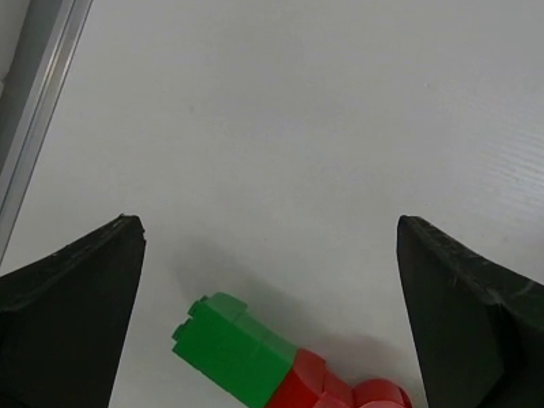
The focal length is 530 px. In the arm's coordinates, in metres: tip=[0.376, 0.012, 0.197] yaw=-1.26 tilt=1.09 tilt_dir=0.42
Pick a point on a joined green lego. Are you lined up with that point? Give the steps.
Joined green lego: pixel (223, 342)
Going straight down, the gripper lands at: (339, 250)
Gap right in the image: about -0.058 m
Gap up in the image: about -0.049 m
Image right, in the arm's axes = (cos(yaw), sin(yaw)) = (cos(-1.26), sin(-1.26)) = (0.306, -0.952)
Image up, in the arm's axes = (-sin(yaw), cos(yaw)) = (0.952, 0.306)
Move = gap right * image right + gap up * image up = -0.058 * (0.306, -0.952) + (-0.049) * (0.952, 0.306) = (-0.064, 0.040) m
Target = tip + move = (0.376, 0.012) + (-0.064, 0.040) = (0.312, 0.052) m
Length of the move = sqrt((-0.064)^2 + 0.040^2) = 0.075 m
Lined up (within 0.02 m)? 0.075 >= 0.02, so no
